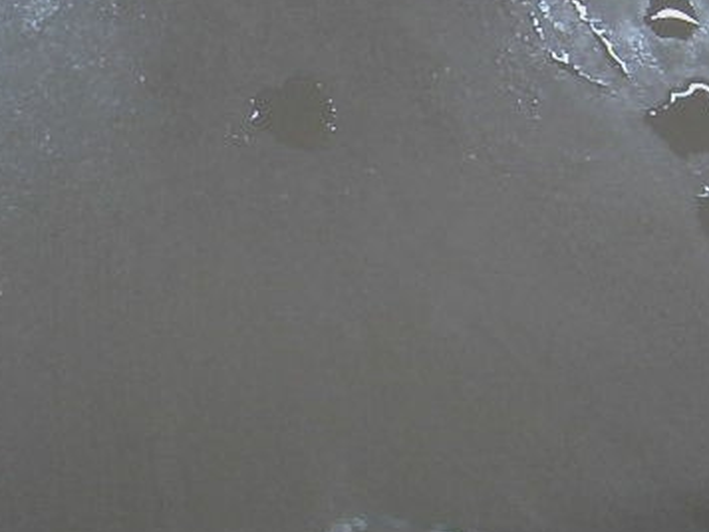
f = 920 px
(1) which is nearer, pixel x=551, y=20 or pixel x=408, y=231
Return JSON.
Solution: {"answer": "pixel x=408, y=231"}
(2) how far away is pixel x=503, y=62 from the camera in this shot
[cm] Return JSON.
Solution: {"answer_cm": 26.8}
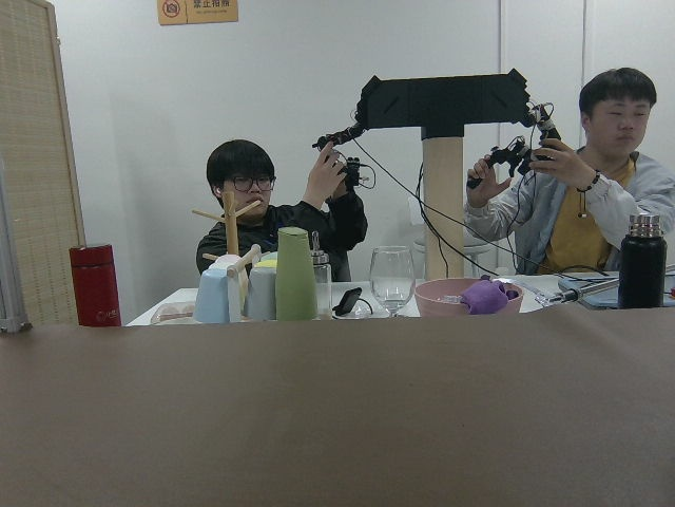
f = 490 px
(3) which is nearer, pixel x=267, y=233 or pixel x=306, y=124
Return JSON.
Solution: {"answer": "pixel x=267, y=233"}
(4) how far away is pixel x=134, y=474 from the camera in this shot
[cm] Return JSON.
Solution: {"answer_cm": 38.3}
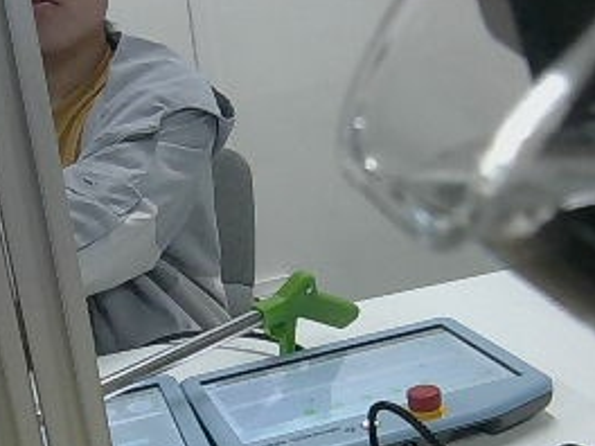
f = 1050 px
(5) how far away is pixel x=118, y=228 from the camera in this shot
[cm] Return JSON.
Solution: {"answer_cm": 117.2}
